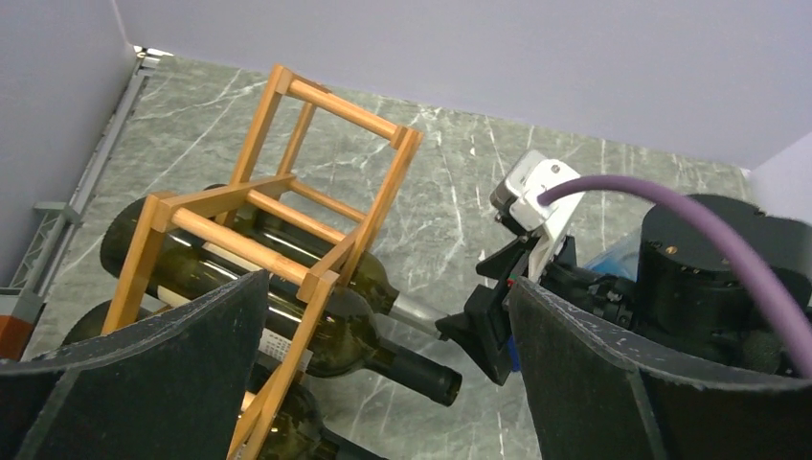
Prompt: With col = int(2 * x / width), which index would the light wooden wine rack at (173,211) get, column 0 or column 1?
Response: column 0

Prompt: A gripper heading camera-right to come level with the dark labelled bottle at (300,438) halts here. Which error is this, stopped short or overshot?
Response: overshot

